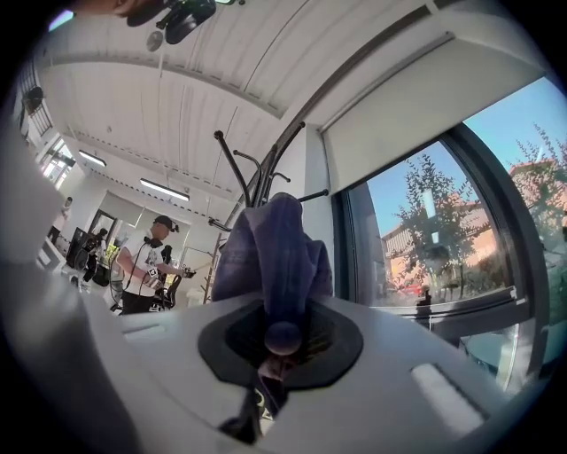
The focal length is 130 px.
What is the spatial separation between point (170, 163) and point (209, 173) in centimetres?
81.3

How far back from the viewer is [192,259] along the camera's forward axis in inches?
119.68

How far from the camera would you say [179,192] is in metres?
2.210

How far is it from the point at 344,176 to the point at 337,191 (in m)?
0.096

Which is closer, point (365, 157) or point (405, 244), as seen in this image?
point (405, 244)

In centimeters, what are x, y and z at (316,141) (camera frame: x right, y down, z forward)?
(25.2, -67.9, 97.1)

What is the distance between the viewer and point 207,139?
1522 millimetres

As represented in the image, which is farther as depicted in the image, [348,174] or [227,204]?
[227,204]

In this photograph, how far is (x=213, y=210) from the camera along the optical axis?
3344mm

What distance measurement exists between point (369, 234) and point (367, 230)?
2.4 cm

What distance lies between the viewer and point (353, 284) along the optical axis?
21.04 inches

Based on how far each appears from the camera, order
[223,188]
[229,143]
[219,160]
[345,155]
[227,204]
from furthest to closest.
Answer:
[227,204]
[223,188]
[219,160]
[229,143]
[345,155]

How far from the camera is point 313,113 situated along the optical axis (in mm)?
1005

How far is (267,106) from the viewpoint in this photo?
43.94 inches

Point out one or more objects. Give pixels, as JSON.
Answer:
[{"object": "stand", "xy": [259, 173]}, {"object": "cap", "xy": [164, 221]}]

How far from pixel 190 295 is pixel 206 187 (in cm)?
200.8

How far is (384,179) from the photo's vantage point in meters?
0.583

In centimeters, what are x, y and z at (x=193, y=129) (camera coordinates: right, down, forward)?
(-123.2, -128.3, 135.1)
